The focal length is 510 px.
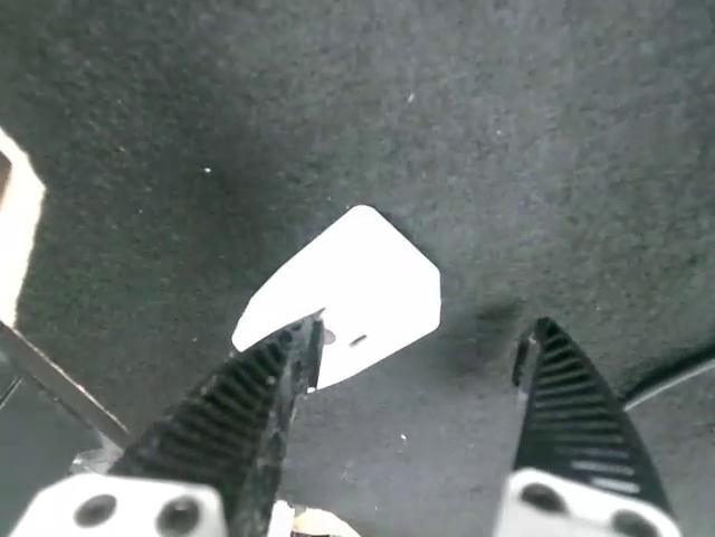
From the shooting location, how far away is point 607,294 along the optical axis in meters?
0.122

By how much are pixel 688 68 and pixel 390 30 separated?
51 mm

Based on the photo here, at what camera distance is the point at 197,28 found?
0.091 m

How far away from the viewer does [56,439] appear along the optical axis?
189mm

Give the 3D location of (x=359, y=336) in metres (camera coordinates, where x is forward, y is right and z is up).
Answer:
(0.139, 0.002, -0.021)

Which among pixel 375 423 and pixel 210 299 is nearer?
pixel 210 299

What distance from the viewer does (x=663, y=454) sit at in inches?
6.34

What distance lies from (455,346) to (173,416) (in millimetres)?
77

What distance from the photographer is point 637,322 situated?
12.6 centimetres

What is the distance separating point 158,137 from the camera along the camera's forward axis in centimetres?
10.6

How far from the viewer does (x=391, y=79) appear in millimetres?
93

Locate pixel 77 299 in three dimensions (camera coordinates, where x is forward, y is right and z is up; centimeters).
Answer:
(14.3, -7.6, -1.1)

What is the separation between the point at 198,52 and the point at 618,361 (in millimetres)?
126

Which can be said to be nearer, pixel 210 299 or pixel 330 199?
pixel 330 199

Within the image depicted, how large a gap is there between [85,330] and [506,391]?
0.126 meters

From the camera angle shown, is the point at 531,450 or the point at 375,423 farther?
the point at 375,423

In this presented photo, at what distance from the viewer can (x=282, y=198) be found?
0.113 meters

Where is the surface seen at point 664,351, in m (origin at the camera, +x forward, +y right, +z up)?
(0.132, 0.081, -0.023)

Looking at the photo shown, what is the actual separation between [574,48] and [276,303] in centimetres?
8.9

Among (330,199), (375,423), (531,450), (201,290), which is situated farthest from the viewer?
(375,423)

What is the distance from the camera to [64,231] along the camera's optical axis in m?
0.126

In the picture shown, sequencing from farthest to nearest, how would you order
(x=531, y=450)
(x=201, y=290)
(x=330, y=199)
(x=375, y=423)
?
(x=375, y=423), (x=201, y=290), (x=330, y=199), (x=531, y=450)

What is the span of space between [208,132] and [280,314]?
5.3 centimetres
